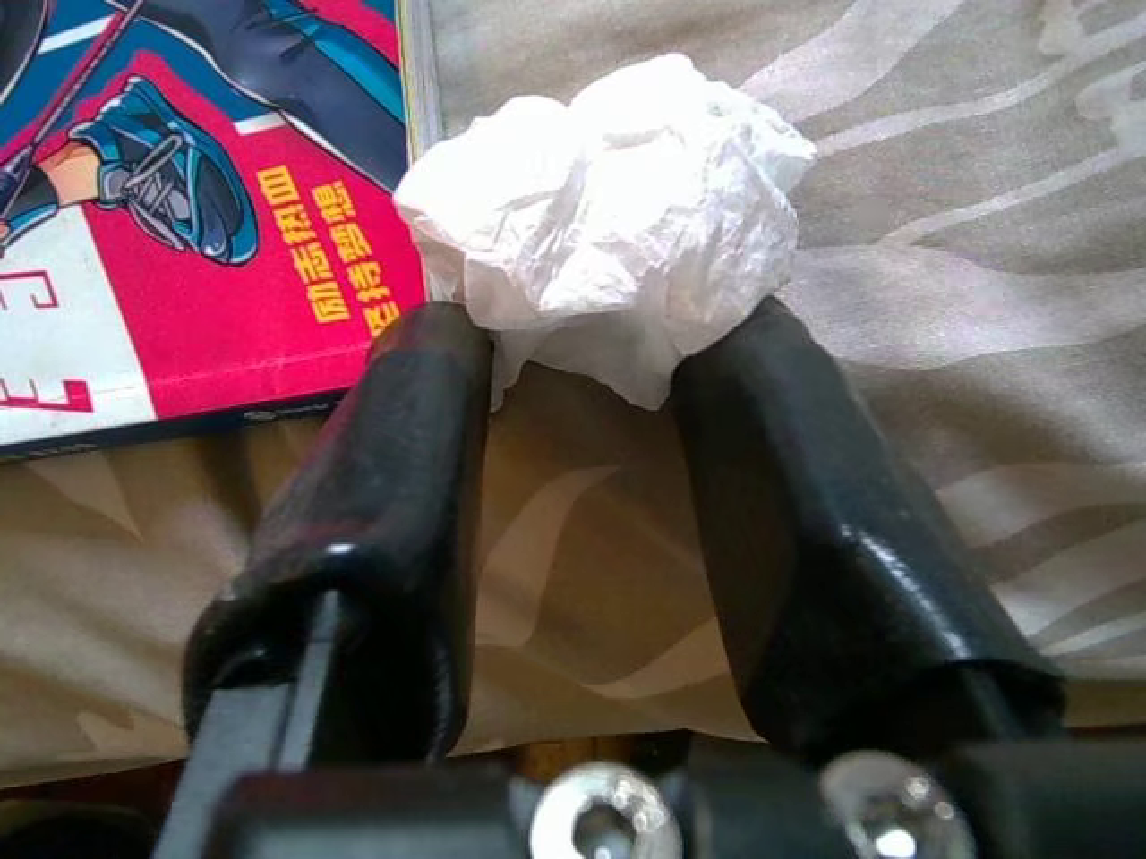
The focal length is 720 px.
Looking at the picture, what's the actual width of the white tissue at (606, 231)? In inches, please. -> Looks like 1.8 inches.
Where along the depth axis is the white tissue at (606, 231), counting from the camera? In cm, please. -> About 7.7 centimetres from the camera.
